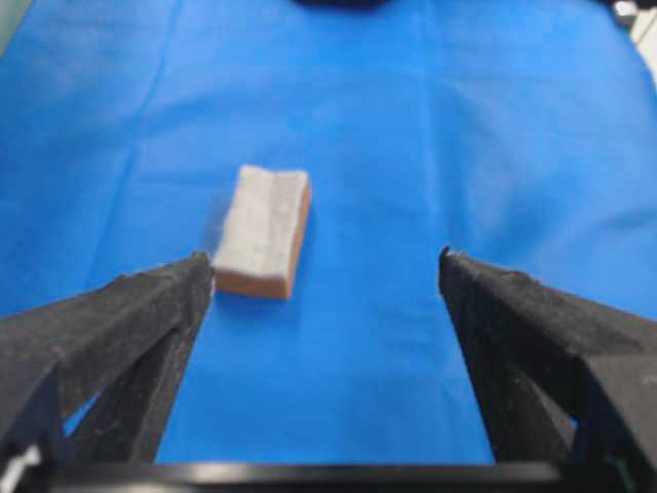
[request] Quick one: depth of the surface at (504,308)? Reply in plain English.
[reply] Measured from the camera, the surface at (504,308) is 12.0 centimetres away.
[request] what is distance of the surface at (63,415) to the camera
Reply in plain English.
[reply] From the lens, the surface at (63,415) is about 9.2 centimetres away.
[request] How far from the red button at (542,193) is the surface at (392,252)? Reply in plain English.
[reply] I don't see a red button.
